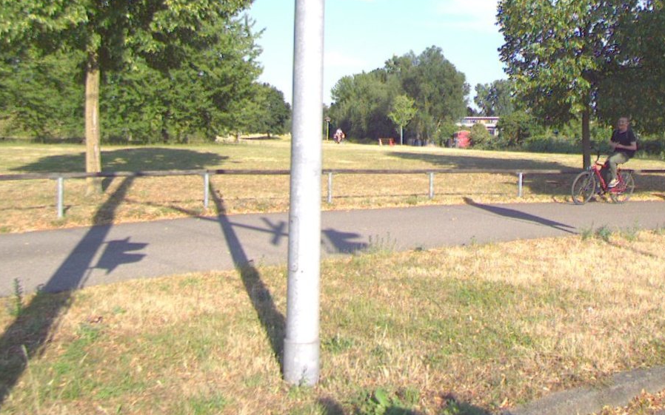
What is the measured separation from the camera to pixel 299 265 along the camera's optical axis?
798cm

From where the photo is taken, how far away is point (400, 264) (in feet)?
26.4

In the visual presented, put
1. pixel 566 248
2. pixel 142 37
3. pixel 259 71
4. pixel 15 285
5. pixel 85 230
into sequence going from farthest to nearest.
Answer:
pixel 259 71 > pixel 142 37 > pixel 85 230 > pixel 566 248 > pixel 15 285

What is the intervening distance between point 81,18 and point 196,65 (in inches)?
984

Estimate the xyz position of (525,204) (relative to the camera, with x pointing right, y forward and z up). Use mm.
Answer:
(3914, 14711, 60)

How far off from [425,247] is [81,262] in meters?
3.99

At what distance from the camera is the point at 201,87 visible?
3754cm

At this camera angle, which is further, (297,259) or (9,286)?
(297,259)

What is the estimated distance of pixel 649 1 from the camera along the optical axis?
58.2 ft

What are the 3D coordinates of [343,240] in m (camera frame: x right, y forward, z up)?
(0.15, 9.96, -0.42)

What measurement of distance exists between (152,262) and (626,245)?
6.23 meters

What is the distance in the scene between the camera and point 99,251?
357 inches

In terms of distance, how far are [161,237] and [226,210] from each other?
2.57 m

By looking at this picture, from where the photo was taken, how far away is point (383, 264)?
8052 mm

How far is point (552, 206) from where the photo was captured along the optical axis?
14401 millimetres

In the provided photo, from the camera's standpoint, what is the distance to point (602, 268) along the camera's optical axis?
8.07 metres

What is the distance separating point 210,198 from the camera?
46.1 ft

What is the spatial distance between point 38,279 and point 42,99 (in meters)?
35.9

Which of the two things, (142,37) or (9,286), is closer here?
(9,286)

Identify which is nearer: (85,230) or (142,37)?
(85,230)

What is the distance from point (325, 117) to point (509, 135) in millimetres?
73199

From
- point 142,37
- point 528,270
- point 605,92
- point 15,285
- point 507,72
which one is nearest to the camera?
point 15,285

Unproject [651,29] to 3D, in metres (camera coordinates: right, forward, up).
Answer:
(7.26, 16.06, 3.90)
